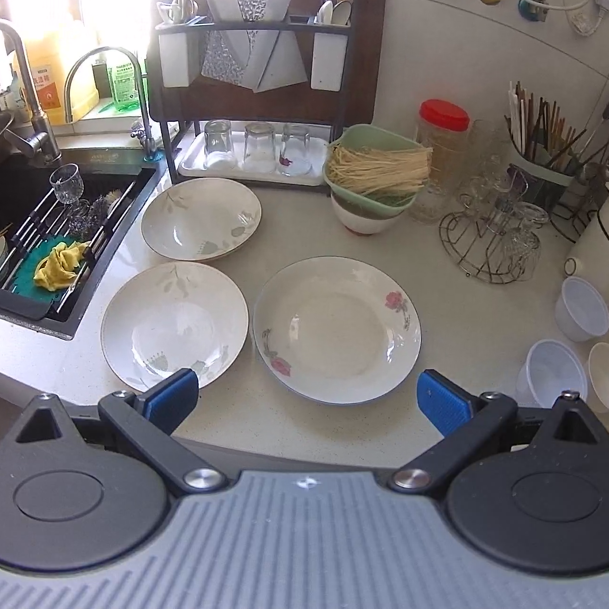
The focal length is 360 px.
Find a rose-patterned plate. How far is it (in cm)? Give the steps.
Position in the image: (337, 328)
Edges: (251, 330), (421, 330)
Size in the image = 421 - 251 = 170 px
Real size: about 20.5 cm
Depth = focal length * real size / size in the image = 360 * 20.5 / 170 = 43.4 cm
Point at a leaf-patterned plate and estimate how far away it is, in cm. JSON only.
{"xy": [174, 319], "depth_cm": 43.6}
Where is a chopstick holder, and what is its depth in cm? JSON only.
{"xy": [541, 149], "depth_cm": 52.4}
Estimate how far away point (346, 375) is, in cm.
40.9
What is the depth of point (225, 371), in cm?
40.5
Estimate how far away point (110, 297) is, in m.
0.45
